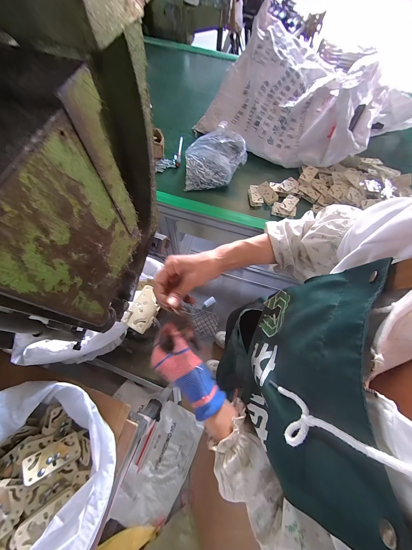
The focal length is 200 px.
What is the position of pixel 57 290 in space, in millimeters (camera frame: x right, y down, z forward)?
(-83, 9, 114)

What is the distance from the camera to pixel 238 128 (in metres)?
0.811

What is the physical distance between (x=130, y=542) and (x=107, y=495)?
99.9 centimetres

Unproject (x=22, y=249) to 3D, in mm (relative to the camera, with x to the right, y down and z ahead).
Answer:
(-80, -11, 88)

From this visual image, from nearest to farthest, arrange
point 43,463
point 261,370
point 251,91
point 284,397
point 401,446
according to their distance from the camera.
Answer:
point 401,446 < point 284,397 < point 261,370 < point 43,463 < point 251,91

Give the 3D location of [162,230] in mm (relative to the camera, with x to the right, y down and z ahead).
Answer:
(-198, -203, 924)

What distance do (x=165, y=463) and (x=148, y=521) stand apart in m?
0.229

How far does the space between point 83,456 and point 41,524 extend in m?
0.090

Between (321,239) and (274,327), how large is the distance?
0.158 meters

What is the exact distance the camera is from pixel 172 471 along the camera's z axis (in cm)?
110.6

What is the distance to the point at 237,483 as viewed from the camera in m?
0.258

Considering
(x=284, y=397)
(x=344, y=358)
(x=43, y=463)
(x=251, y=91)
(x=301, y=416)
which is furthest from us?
(x=251, y=91)

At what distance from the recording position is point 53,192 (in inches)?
3.78

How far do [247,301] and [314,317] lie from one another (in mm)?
1203

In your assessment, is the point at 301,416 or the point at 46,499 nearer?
the point at 301,416

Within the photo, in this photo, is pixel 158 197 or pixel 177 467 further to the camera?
pixel 177 467

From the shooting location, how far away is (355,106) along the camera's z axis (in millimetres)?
696

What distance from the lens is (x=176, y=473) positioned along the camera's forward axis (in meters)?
1.106

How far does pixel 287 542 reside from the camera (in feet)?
0.701

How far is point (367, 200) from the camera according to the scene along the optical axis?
2.267ft

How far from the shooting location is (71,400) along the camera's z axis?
0.371 metres

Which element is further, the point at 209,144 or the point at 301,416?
the point at 209,144

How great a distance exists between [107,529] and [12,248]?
1376 mm
